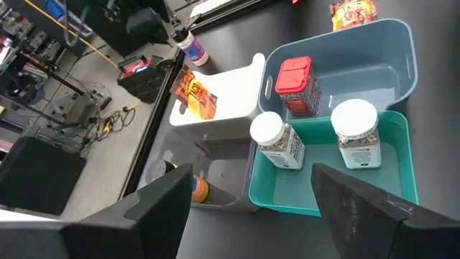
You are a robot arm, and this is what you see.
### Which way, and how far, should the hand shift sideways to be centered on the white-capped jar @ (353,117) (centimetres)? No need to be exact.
right: 12 cm

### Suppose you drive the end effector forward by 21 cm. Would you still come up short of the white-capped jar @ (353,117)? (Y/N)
N

